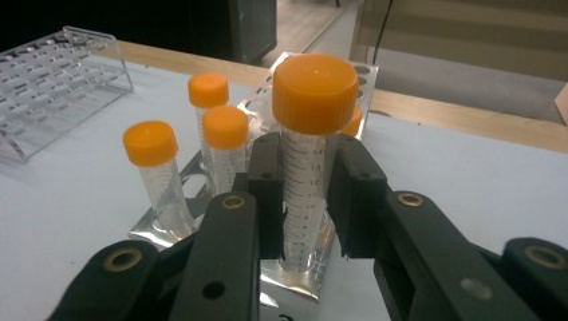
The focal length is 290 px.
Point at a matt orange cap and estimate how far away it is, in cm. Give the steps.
Location: (208, 84)
Edges: (189, 90), (228, 90)
Size in the image = 228 − 189 = 39 px
True size ≈ 2.0 cm
Distance = focal length × true size ÷ size in the image = 290 × 2.0 ÷ 39 = 14.9 cm
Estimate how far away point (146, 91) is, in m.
0.392
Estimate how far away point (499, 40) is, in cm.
116.9
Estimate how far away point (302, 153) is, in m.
0.072
